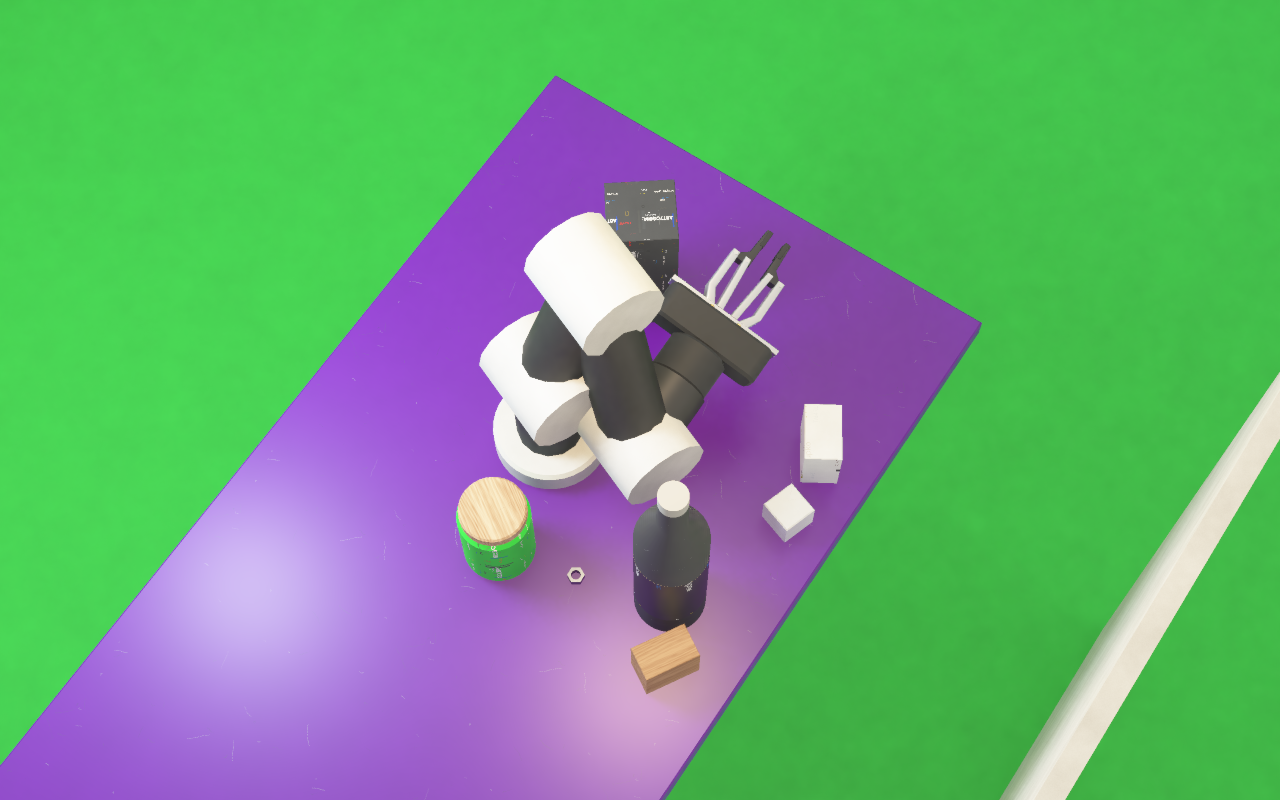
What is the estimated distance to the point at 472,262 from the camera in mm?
2333

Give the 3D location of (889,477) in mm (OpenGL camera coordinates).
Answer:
(353, -110, -2926)

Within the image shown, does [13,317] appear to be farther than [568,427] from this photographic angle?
Yes

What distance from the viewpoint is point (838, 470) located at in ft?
7.188

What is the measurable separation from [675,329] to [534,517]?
25.9 cm

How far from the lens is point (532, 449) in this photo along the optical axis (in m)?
2.197

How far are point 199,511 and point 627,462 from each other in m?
1.034

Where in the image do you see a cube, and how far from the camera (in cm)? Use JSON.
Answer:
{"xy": [788, 512], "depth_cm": 217.2}

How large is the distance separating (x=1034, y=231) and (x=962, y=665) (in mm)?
683

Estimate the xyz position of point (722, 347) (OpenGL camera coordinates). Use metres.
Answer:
(0.085, 0.054, -2.131)

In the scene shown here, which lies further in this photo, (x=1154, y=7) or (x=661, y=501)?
(x=1154, y=7)

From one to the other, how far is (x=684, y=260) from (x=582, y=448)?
0.884 feet

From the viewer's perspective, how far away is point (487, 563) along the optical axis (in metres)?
2.128

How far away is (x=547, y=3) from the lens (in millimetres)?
3244

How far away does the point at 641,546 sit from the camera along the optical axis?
198.8cm

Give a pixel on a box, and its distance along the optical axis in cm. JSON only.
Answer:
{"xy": [821, 443], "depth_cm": 217.0}

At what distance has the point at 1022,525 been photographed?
2897mm

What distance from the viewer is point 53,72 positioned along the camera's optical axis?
3.196 meters

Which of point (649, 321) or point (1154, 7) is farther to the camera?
point (1154, 7)
